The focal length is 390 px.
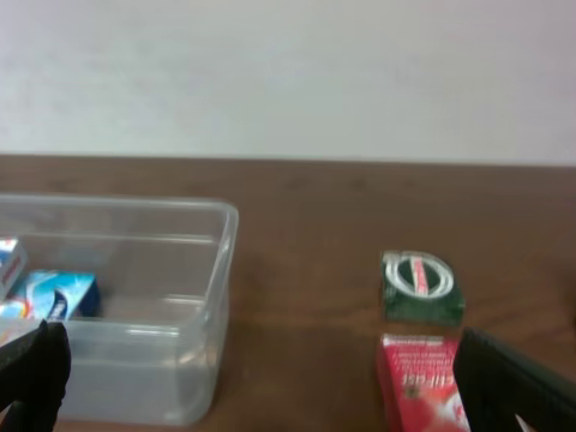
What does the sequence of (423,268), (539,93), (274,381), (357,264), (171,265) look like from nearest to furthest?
(274,381) → (171,265) → (423,268) → (357,264) → (539,93)

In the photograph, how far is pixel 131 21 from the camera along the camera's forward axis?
0.502m

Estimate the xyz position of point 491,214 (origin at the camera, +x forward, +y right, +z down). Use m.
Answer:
(0.486, 0.245, -0.002)

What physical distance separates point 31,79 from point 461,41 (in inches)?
23.73

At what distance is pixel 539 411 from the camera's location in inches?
2.78

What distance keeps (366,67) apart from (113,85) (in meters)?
0.360

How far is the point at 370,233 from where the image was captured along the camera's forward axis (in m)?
0.442

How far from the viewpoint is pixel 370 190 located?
0.529 metres

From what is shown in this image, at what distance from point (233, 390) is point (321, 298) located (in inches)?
4.57

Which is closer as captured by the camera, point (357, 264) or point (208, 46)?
point (357, 264)

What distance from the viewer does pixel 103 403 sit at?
0.740ft

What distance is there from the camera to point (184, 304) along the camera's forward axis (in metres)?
0.331

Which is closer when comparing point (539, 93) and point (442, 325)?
point (442, 325)

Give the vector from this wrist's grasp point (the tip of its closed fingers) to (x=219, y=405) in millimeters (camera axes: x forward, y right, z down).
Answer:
(164, -40, 93)

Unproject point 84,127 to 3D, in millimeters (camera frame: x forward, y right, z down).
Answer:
(580, -315, -137)

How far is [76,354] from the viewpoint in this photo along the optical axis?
19.8 cm

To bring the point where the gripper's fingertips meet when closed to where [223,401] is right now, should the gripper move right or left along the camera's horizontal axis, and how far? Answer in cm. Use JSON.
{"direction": "left", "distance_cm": 3.7}

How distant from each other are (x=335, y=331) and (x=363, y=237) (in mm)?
143

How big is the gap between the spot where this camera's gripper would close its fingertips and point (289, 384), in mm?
199

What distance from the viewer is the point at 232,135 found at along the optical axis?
58.5 centimetres

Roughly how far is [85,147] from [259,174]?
28.7 centimetres

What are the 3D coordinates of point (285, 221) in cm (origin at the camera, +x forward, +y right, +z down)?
(45.5, -0.4, 0.6)

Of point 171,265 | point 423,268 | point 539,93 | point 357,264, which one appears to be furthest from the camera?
point 539,93

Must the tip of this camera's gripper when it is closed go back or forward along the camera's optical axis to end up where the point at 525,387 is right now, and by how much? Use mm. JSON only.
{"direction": "back", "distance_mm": 21}

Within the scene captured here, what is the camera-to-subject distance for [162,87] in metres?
0.547

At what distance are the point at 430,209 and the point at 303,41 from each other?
273 millimetres
